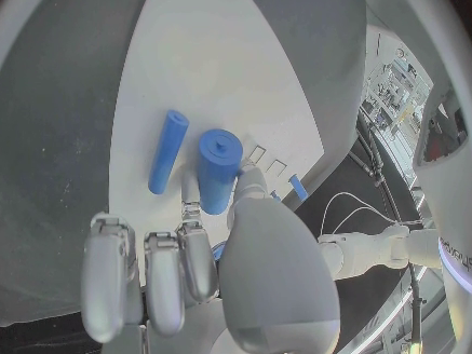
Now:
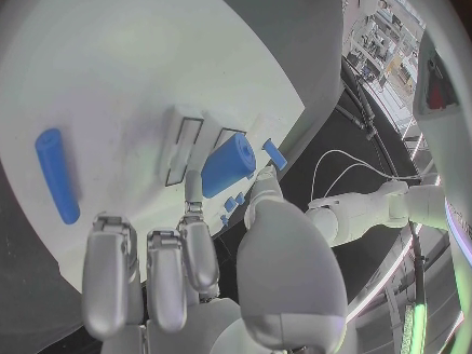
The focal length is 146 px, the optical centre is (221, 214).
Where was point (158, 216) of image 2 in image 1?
[203, 218]
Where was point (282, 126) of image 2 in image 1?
[305, 165]
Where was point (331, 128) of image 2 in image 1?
[343, 172]
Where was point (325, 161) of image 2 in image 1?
[336, 202]
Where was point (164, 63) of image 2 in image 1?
[252, 104]
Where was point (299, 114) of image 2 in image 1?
[319, 157]
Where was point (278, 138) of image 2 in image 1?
[301, 175]
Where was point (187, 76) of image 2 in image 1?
[261, 117]
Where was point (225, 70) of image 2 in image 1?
[281, 118]
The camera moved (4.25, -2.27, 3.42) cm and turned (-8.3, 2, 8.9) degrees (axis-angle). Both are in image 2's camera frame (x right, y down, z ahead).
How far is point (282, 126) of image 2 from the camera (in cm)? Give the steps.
Same point in image 1: (305, 165)
Lens distortion: too large to triangulate
Depth: about 22.6 cm
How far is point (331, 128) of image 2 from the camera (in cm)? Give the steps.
Same point in image 1: (343, 172)
Lens distortion: too large to triangulate
Depth: about 49.7 cm
